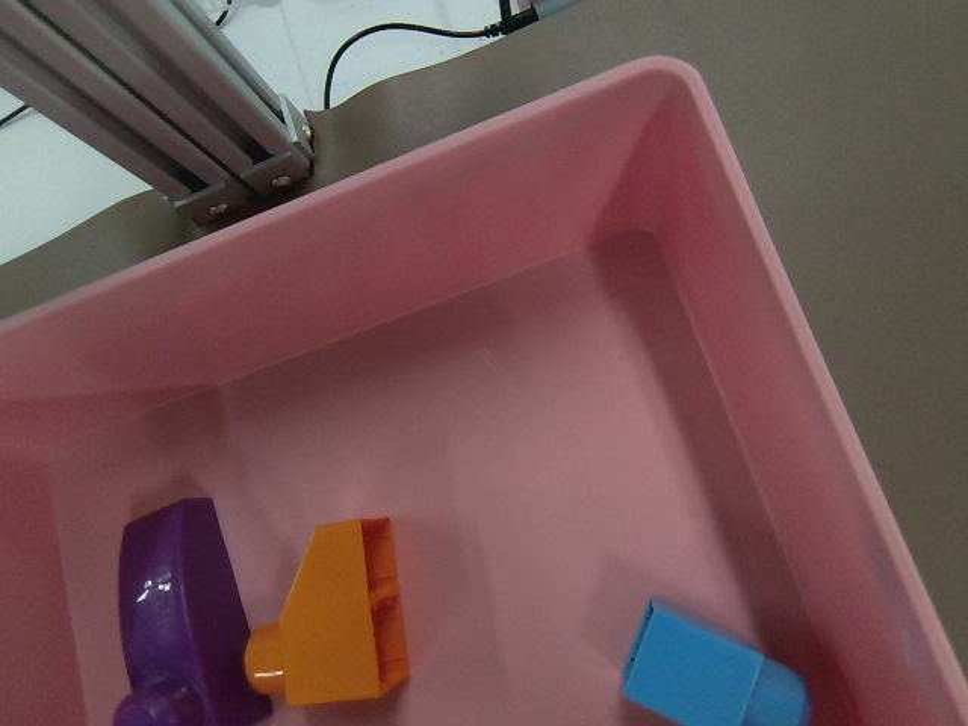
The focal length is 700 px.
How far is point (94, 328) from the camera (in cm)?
24.7
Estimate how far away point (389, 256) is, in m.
0.259
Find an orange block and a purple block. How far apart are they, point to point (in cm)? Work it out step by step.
Orange block: at (335, 646), depth ≈ 25.5 cm
Purple block: at (183, 616), depth ≈ 26.6 cm
Gap in the image plane ≈ 6.0 cm
Depth gap = 26.6 - 25.5 = 1.1 cm
Total distance = sqrt(gap in the image plane^2 + depth gap^2) = sqrt(6.0^2 + 1.1^2) = 6.1 cm
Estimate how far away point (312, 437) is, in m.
0.309
